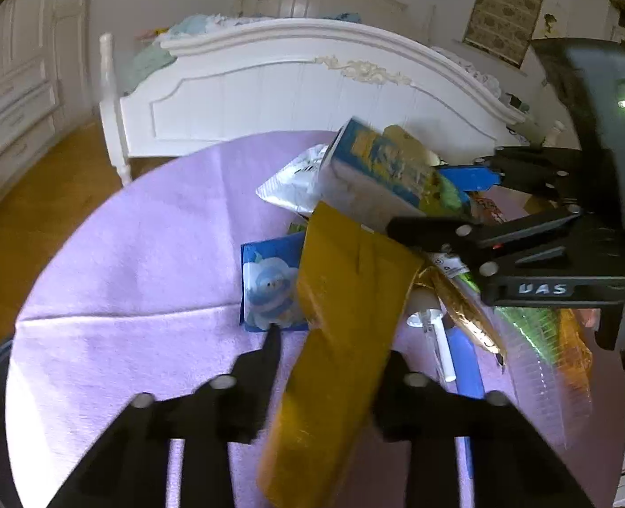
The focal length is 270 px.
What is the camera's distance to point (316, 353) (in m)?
0.091

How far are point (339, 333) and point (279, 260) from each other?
5.1cm

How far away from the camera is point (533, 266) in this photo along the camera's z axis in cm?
8.7

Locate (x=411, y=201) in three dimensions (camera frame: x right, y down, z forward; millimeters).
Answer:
(56, -30, 146)

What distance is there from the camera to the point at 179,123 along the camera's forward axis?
0.853 meters

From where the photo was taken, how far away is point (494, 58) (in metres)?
1.674

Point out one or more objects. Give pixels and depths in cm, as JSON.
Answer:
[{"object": "white bed", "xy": [308, 95], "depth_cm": 81.1}, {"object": "long yellow wrapper", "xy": [344, 344], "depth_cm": 9.0}, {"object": "lilac cloth", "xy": [126, 255], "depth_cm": 14.7}, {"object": "blue card", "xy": [268, 286], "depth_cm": 12.8}]

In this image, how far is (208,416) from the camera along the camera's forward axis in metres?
0.061

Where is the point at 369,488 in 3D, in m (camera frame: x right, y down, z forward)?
(0.025, 0.107, 0.089)

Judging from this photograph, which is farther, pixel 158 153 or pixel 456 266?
pixel 158 153

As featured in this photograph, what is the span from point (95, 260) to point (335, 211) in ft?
0.510

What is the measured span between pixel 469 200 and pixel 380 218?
0.072m

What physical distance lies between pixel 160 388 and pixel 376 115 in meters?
0.986

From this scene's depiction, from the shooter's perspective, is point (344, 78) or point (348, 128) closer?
point (348, 128)

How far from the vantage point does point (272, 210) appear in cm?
20.0

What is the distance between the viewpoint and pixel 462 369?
0.133 meters

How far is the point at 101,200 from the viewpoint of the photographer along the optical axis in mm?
934

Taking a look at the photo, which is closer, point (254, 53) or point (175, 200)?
point (175, 200)
